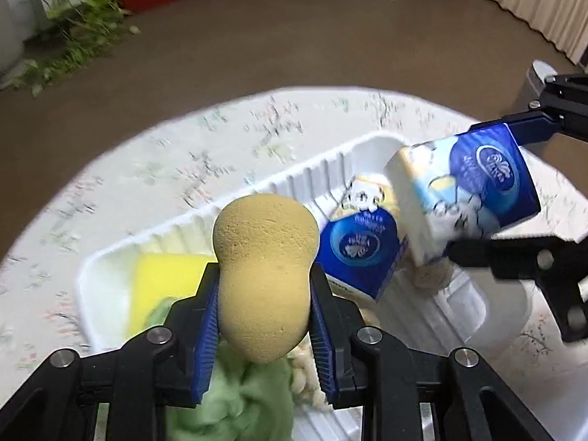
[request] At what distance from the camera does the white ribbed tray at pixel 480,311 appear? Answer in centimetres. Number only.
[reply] 19.3
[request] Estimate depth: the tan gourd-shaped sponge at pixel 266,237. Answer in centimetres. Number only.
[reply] 10.4
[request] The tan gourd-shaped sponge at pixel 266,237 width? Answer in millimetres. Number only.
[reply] 28
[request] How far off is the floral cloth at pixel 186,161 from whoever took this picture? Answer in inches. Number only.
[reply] 10.8
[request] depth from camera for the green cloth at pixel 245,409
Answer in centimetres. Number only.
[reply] 11.7
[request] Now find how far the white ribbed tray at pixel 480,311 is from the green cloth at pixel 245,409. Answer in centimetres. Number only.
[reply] 18.8
